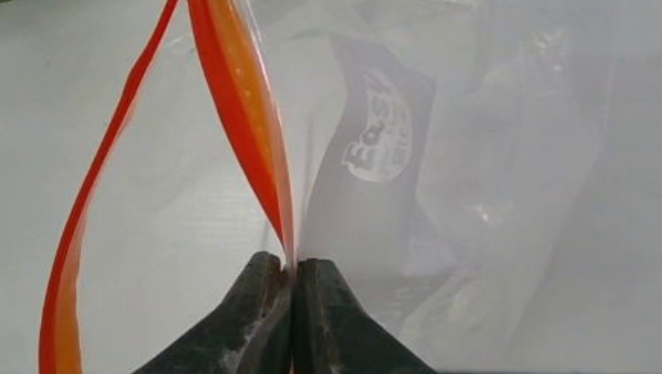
**Question:** What distance separates the surface at 228,219 from the camera? In mm, please. No need to be exact. Spell it out.
**Answer:** four hundred twenty-eight millimetres

**Question:** I need to know: is the surface at 572,313 nearer the camera than the surface at 144,191 is?
**Answer:** yep

**Question:** How much farther away does the surface at 129,231 sit than the surface at 480,132? In mm, please. No need to be exact. Spell it out.
**Answer:** sixty-four millimetres

